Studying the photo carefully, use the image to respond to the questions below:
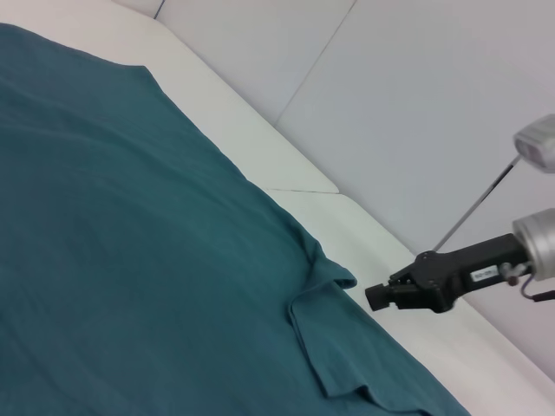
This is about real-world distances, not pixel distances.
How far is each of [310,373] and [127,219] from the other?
19.6 cm

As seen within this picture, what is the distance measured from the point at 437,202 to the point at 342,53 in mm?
305

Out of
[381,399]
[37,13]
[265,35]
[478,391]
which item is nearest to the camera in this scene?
[381,399]

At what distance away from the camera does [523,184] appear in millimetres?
768

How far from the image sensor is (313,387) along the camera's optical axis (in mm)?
405

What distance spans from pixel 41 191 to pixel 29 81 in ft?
0.659

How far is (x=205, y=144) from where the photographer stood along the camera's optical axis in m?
0.701

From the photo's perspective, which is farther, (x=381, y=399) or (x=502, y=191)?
(x=502, y=191)

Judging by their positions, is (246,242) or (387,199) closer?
(246,242)

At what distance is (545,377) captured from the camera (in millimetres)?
744

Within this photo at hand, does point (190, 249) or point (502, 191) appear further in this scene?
point (502, 191)

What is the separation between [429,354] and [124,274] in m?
0.360

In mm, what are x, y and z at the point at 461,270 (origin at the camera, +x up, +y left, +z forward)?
(-56, -177, 495)

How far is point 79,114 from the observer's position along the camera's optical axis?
0.555 m

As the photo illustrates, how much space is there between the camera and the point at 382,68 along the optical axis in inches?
34.59

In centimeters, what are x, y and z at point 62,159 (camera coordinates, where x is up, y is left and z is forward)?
(4.5, 18.3, 46.4)

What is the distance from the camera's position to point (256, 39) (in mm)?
1025

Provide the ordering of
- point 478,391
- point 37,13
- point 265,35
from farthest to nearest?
point 265,35 → point 37,13 → point 478,391

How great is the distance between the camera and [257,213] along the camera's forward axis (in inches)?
24.16

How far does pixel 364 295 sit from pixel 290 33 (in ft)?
1.867

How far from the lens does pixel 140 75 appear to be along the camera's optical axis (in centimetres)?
77.9

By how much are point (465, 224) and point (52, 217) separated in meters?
0.627

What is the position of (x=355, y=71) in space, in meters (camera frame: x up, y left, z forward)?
(0.239, -0.144, 0.906)
